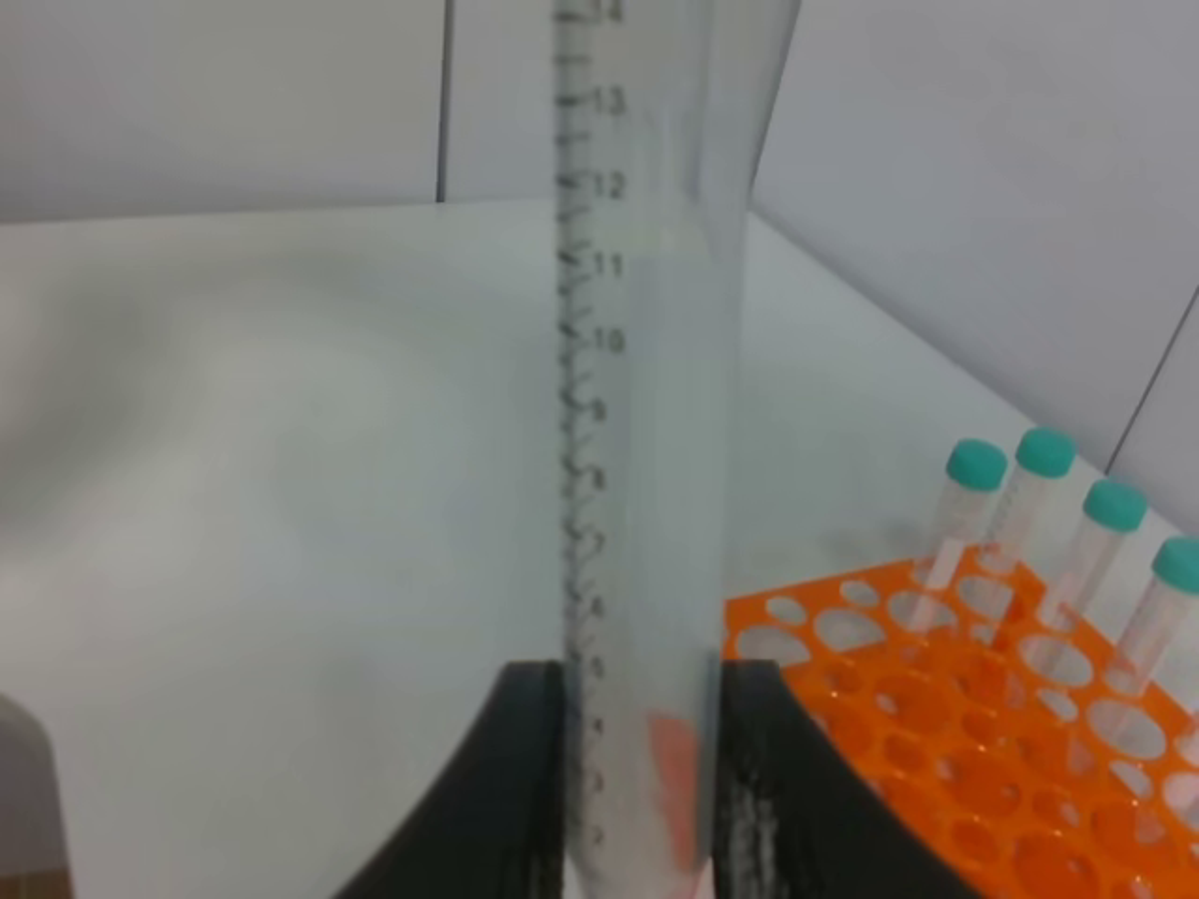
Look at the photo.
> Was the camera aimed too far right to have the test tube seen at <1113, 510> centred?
no
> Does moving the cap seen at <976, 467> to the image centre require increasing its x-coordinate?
no
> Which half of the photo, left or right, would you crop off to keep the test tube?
left
